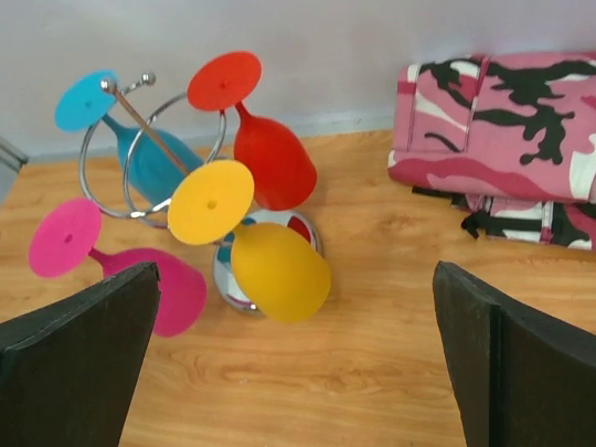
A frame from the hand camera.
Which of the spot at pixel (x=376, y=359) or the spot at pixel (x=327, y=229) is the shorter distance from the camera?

spot at pixel (x=376, y=359)

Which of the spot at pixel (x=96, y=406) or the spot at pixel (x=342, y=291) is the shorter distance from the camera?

spot at pixel (x=96, y=406)

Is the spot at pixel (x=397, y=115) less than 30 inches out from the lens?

Yes

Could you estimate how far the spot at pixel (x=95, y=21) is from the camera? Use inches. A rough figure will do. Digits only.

24

